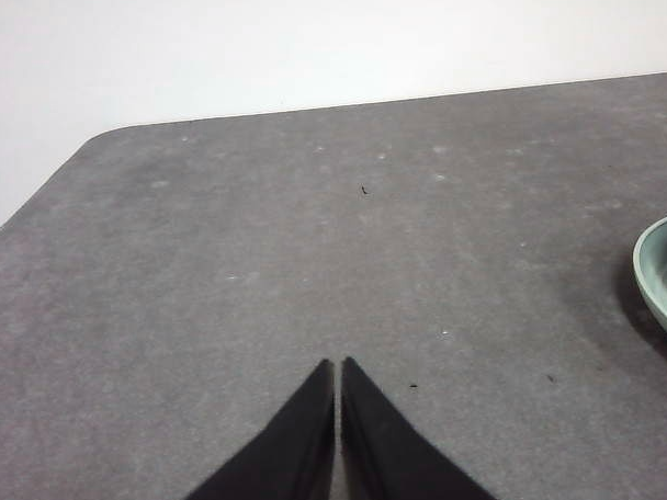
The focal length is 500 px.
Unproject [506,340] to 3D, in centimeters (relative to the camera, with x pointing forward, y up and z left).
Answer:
(29.2, -5.3, -10.1)

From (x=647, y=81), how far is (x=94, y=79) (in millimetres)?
741

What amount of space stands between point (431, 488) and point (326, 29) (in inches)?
25.81

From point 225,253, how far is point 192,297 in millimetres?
57

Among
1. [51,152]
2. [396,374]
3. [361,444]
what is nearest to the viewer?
[361,444]

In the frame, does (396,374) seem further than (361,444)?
Yes

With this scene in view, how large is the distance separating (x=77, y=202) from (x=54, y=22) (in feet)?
0.90

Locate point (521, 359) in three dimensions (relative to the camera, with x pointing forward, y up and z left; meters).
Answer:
(0.278, -0.061, -0.105)

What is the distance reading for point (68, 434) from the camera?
0.26m

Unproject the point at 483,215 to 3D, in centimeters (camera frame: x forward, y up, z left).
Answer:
(41.6, 2.9, -12.5)

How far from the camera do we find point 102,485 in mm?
233

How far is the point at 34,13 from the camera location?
2.003 ft

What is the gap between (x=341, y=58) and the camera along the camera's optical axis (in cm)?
66.5

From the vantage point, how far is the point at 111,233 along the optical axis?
439 mm

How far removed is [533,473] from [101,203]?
44.1cm

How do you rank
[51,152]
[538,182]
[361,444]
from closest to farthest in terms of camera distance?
[361,444] < [538,182] < [51,152]

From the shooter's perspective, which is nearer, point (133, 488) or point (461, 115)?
point (133, 488)

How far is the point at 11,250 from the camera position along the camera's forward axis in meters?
0.43

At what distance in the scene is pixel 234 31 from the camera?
25.12 inches

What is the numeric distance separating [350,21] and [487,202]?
34.4 cm

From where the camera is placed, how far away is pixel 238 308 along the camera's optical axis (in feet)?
1.10

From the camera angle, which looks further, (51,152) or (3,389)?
(51,152)

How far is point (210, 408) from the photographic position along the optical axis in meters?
0.27
